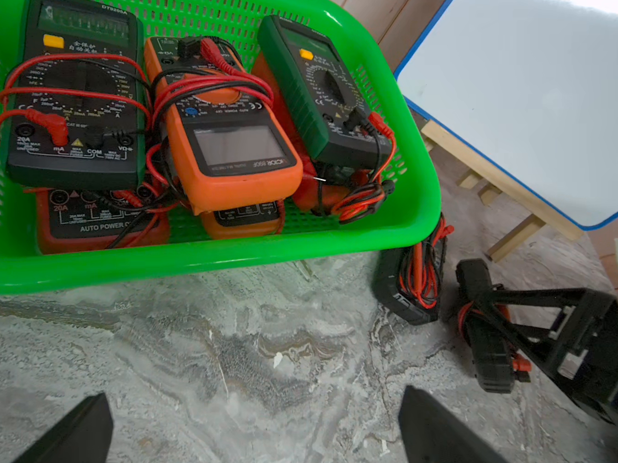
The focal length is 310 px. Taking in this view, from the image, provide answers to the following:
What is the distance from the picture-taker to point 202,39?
9.62 inches

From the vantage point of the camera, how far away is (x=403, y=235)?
257 millimetres

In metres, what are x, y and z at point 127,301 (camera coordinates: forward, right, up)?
(0.220, -0.141, -0.051)

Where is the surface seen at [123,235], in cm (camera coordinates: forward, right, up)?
(19.8, -13.0, -0.3)

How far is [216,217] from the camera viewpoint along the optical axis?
0.795ft

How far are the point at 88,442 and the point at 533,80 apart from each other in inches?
16.81

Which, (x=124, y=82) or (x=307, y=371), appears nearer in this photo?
(x=124, y=82)

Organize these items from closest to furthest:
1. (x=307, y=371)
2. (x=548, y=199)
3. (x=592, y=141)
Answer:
(x=307, y=371) < (x=592, y=141) < (x=548, y=199)

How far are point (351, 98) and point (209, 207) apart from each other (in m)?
0.169

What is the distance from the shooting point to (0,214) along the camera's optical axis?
17.9cm

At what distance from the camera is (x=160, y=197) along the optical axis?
21.5 cm

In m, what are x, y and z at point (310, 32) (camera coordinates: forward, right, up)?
(0.321, -0.001, 0.191)

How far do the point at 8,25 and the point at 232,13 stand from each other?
0.631 ft

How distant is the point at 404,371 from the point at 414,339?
0.119 ft

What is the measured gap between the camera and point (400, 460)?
28.8cm

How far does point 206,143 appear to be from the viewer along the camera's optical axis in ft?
0.621

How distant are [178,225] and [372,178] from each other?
0.556 ft

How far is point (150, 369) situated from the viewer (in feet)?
0.697

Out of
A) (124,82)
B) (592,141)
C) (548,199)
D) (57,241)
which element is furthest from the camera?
(548,199)

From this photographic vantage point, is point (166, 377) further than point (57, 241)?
Yes

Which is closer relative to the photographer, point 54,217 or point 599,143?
point 54,217

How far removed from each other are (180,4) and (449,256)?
40.2 centimetres

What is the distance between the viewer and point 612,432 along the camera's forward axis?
44.6cm
